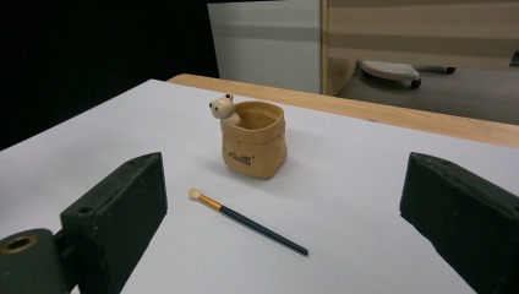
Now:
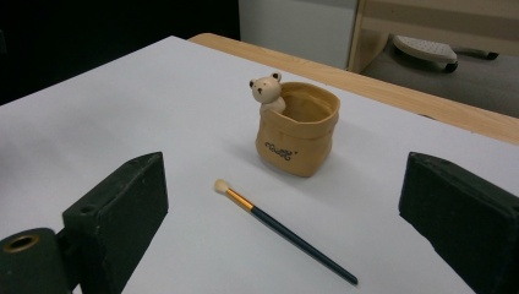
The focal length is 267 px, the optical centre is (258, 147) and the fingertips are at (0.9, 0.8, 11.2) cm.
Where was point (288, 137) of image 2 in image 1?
[244, 145]
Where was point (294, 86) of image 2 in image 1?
[248, 104]
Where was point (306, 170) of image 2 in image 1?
[265, 172]
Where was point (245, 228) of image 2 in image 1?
[216, 224]
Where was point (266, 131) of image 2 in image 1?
[227, 143]
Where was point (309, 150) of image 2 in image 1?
[262, 153]
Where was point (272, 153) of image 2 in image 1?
[235, 161]
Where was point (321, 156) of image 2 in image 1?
[276, 158]
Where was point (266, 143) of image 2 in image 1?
[229, 154]
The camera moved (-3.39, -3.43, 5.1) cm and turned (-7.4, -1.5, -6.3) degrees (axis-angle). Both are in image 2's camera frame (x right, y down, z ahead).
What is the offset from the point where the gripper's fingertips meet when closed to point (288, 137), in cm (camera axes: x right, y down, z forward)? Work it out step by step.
Match in image 1: (244, 145)
Lens distortion: small
Without the rotation = (244, 145) rotated by (7.4, 1.5, 6.3) degrees = (253, 109)
Shift in x = 253 - 288 = -35 px
Pixels from centre = 253 - 258 = -5 px
Depth = (focal length × move right - pixels from centre × move ahead) / shift = (267 × (-3.39) - (-5) × 5.1) / (-35) = (-905.13 - (-25.5)) / (-35) = -879.63 / (-35) = 25.1 cm
Right of the camera = (x - centre x) × depth / focal length = (288 - 258) × 25.1 / 267 = 2.8 cm
Down from the camera = (y - centre y) × depth / focal length = (137 - 147) × 25.1 / 267 = -0.9 cm
From the fingertips = (right, down, depth) - fingertips = (2.8, -0.9, 25.1) - (0.9, 0.8, 11.2) = (1.9, -1.7, 13.9) cm
Between the fingers? no
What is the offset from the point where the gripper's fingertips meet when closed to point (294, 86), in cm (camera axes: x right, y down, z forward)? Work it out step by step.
Match in image 1: (248, 104)
Lens distortion: small
Without the rotation = (248, 104) rotated by (7.4, 1.5, 6.3) degrees = (262, 67)
Shift in x = 262 - 294 = -32 px
Pixels from centre = 262 - 258 = 4 px
Depth = (focal length × move right - pixels from centre × move ahead) / shift = (267 × (-3.39) - 4 × 5.1) / (-32) = (-905.13 - 20.4) / (-32) = -925.53 / (-32) = 28.9 cm
Right of the camera = (x - centre x) × depth / focal length = (294 - 258) × 28.9 / 267 = 3.9 cm
Down from the camera = (y - centre y) × depth / focal length = (86 - 147) × 28.9 / 267 = -6.6 cm
From the fingertips = (right, down, depth) - fingertips = (3.9, -6.6, 28.9) - (0.9, 0.8, 11.2) = (3.0, -7.4, 17.7) cm
Between the fingers? no
